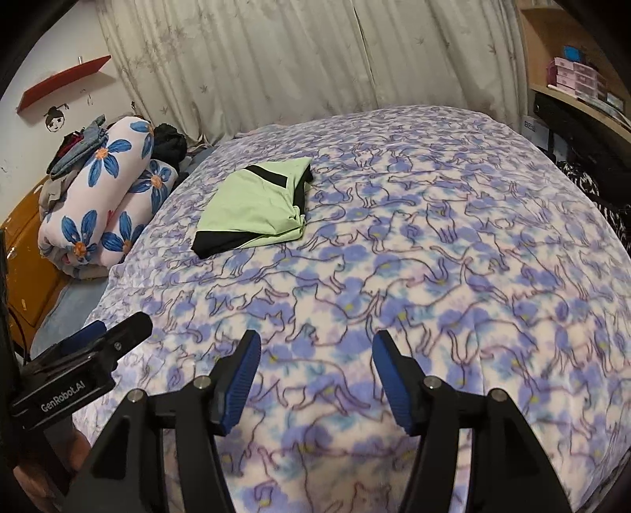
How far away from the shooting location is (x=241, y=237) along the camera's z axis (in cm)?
48.2

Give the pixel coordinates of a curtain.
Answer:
(296,59)

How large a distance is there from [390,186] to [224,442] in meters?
0.552

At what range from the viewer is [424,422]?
6.4 centimetres

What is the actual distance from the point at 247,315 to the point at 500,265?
410 mm

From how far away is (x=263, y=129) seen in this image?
3.940 ft

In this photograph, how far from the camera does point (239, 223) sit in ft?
1.628

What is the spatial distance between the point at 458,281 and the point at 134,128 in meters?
1.129

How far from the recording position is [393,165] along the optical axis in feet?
1.851

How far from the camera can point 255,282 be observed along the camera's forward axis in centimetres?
40.8

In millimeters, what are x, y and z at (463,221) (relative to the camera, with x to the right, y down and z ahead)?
(274, -92, 382)

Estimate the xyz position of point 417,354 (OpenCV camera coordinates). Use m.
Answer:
(0.119, 0.097, 0.255)

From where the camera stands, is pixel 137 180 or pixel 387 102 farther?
pixel 387 102

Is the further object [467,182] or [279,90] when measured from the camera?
[279,90]

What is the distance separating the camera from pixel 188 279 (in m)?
0.465

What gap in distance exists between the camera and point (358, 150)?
0.654 meters

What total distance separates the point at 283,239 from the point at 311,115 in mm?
1099

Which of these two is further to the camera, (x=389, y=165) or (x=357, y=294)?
(x=389, y=165)
